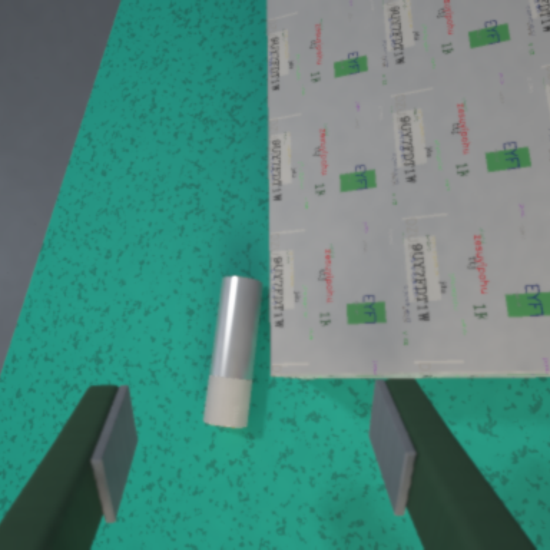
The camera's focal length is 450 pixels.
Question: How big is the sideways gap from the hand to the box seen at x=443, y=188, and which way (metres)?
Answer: 0.070 m to the right

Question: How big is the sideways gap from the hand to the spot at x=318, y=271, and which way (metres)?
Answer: 0.026 m to the right

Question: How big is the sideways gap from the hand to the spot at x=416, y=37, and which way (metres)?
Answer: 0.067 m to the right

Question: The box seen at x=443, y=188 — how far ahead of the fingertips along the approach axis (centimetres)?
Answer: 5.8 cm

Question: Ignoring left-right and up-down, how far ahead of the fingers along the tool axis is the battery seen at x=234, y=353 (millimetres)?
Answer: 73 mm

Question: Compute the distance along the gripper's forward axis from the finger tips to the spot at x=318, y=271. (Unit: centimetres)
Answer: 5.3 cm

